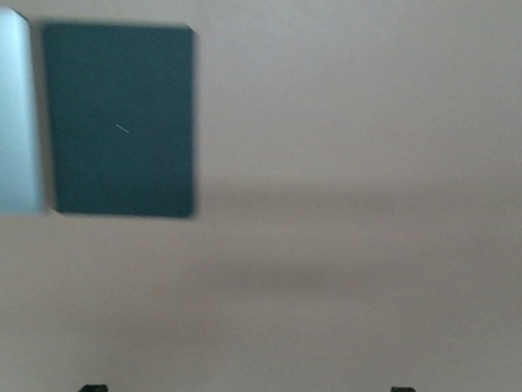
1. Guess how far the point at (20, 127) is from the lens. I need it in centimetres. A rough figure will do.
52 cm
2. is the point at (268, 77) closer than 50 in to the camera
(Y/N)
Y
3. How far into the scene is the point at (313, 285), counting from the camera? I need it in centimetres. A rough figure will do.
57 cm
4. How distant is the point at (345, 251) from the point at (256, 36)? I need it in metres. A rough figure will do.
0.26 m
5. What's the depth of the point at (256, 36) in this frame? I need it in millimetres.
503 mm
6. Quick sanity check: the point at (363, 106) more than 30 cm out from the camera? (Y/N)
Y
